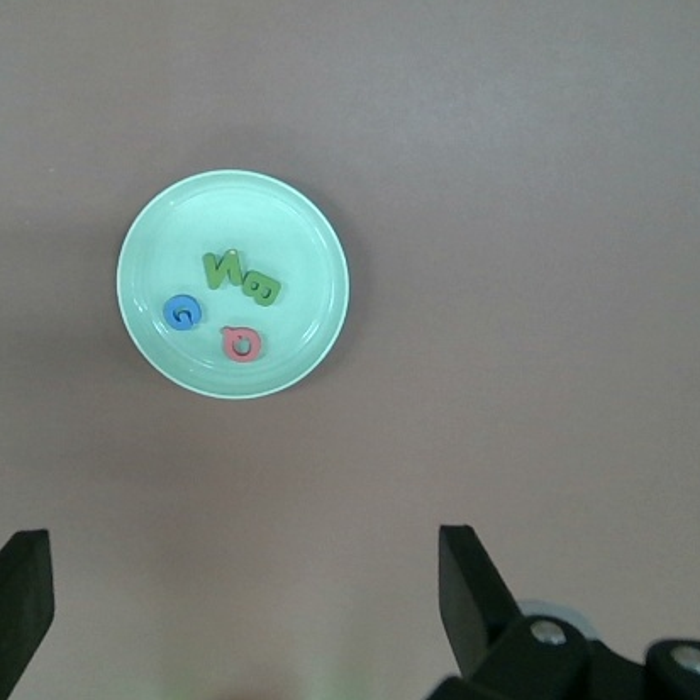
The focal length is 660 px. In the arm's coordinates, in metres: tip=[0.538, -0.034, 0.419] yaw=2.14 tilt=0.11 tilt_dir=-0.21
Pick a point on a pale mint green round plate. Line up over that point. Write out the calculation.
Pale mint green round plate: at (282, 280)
Where the gripper would land: (309, 274)
Offset right in the picture: about -0.023 m
Offset up in the picture: about -0.005 m
Picture right, in the arm's axes = (cos(yaw), sin(yaw)) = (cos(2.14), sin(2.14)) = (-0.539, 0.842)
Picture up, in the arm's axes = (-sin(yaw), cos(yaw)) = (-0.842, -0.539)
Move = offset right * picture right + offset up * picture up = -0.023 * (-0.539, 0.842) + (-0.005) * (-0.842, -0.539) = (0.017, -0.017) m
New position = tip + move = (0.538, -0.034) + (0.017, -0.017) = (0.555, -0.051) m
Length of the move = sqrt(0.017^2 + (-0.017)^2) = 0.024 m
Lined up before the move (within 0.02 m)? 0.024 >= 0.02, so no
